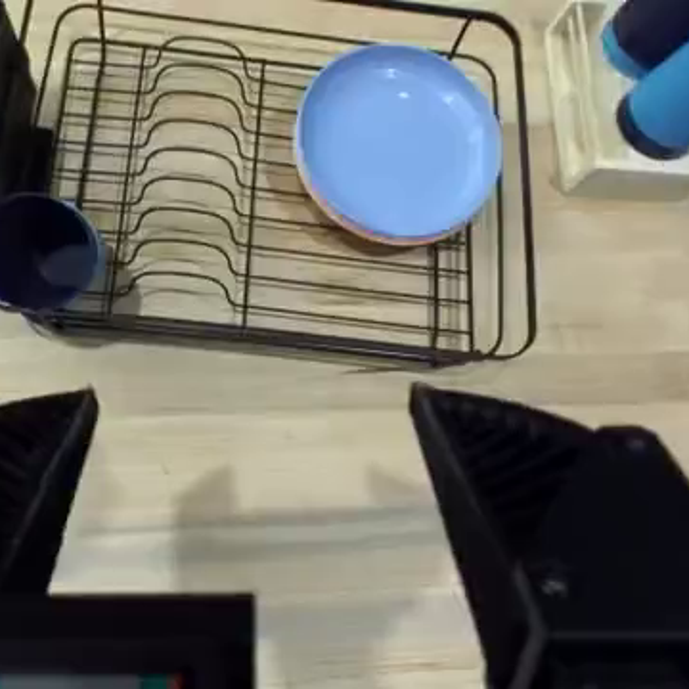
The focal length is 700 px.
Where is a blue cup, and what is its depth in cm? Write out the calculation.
Location: (37, 247)
Edge pixels: (38, 194), (38, 312)
Size in the image = 312 − 194 = 118 px
True size ≈ 8.5 cm
Depth = focal length × true size / size in the image = 700 × 8.5 / 118 = 50.4 cm
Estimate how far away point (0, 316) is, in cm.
56.8
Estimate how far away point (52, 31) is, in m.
0.648
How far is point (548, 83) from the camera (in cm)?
67.6
